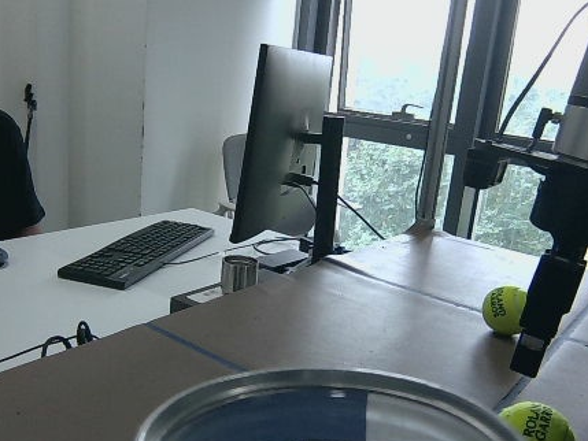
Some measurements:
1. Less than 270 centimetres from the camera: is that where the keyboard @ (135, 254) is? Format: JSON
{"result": true}
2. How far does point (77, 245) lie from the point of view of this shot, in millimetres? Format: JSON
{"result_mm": 1395}
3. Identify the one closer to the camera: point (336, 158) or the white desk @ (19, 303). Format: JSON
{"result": "white desk @ (19, 303)"}
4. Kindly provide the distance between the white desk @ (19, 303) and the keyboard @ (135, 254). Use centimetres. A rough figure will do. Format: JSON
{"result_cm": 31}
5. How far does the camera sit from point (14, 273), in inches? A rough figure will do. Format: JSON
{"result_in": 47}
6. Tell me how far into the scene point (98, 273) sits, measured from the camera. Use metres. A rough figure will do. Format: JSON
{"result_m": 1.18}
